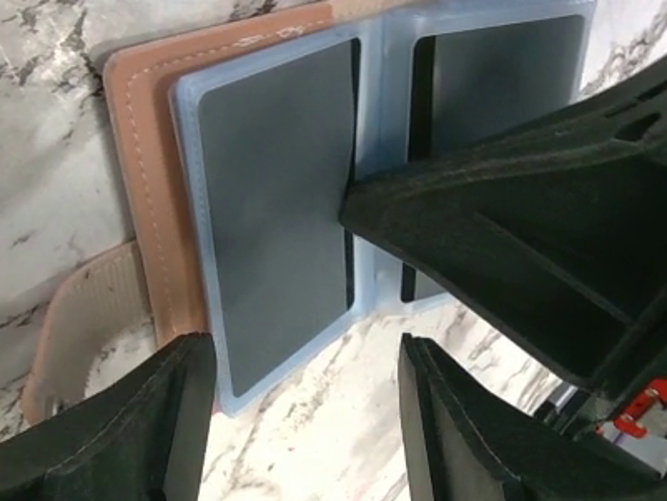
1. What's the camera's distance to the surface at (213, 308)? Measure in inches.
6.3
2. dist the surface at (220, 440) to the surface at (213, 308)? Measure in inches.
2.2
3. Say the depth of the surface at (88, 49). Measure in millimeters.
123
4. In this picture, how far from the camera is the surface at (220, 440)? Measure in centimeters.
19.6
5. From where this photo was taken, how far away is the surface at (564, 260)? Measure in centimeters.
15.6
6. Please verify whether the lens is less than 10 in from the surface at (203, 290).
Yes.
